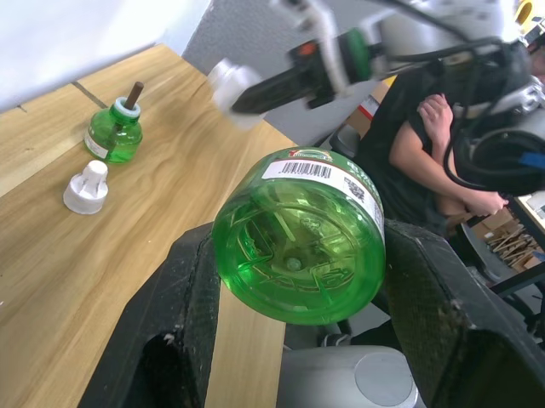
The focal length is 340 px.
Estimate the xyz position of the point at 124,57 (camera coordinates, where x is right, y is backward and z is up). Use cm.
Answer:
(-18.5, -43.5, 18.5)

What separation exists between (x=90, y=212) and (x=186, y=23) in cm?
49.4

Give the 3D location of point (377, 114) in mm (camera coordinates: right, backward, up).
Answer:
(301, -930, 239)

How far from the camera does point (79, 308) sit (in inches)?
7.93

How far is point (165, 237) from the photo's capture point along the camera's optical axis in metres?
0.275

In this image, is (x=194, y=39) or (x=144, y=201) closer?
(x=144, y=201)

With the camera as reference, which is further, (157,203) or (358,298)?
(157,203)

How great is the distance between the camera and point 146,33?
0.453 metres

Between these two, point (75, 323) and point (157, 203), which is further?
point (157, 203)

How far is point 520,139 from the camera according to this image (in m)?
0.270

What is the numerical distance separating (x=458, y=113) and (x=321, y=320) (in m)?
0.271

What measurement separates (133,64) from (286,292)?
1.393ft

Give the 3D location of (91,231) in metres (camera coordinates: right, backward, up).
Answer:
(-0.126, -0.240, -0.022)

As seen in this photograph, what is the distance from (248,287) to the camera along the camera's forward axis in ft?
0.308

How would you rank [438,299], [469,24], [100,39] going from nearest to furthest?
[438,299] → [469,24] → [100,39]

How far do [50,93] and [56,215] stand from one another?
0.142 metres

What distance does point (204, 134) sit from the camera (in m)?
0.416

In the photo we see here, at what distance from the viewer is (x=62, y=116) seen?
296 millimetres

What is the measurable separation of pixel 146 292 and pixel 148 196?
0.243m

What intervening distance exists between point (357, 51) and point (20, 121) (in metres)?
0.275

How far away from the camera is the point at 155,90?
1.359 feet

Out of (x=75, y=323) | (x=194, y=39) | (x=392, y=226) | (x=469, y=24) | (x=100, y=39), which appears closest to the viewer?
(x=392, y=226)

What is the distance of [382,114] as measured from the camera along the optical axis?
3.024ft
